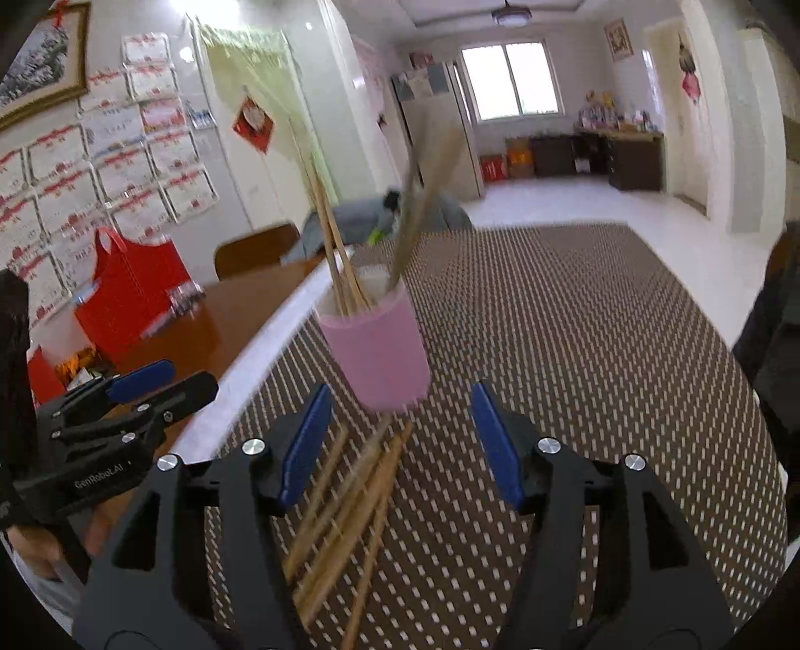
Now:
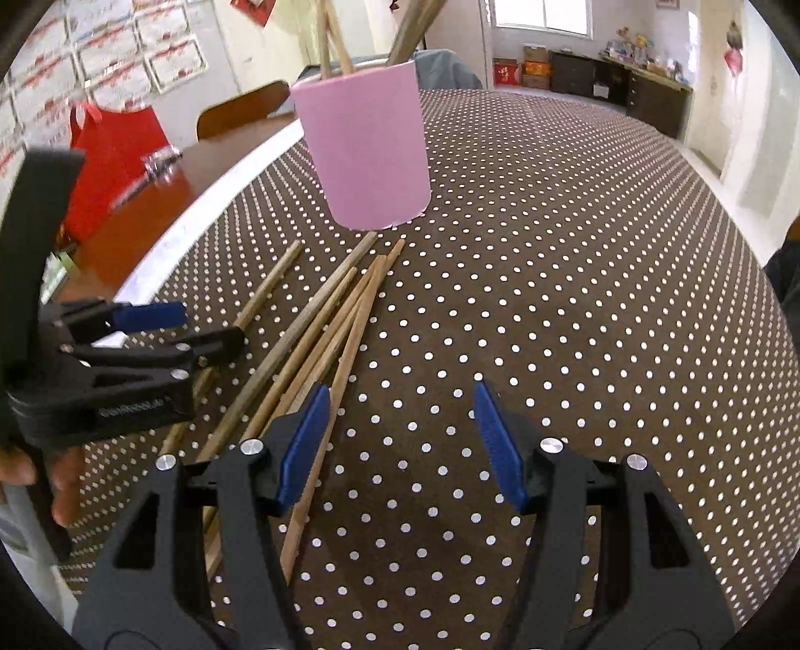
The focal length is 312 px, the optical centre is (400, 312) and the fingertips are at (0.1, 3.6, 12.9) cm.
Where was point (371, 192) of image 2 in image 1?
[385, 381]
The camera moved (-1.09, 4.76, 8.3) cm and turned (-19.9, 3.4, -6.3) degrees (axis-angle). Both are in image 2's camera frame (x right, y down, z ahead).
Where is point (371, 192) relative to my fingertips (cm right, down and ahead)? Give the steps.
Match in image 1: (385, 381)
Lens distortion: too large to triangulate
Estimated depth ≈ 18.2 cm
Right of the camera ≈ -1.8 cm
Down from the camera ≈ -7.4 cm
Offset = (right, down, depth) - fingertips = (-1.8, -7.4, 18.2) - (0.1, 3.6, 12.9) = (-1.9, -11.0, 5.3) cm
Between the fingers? no
